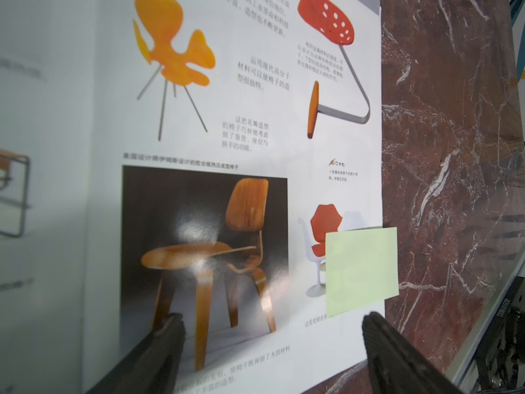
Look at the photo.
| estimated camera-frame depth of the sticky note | 16 centimeters. |
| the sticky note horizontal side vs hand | Right. |
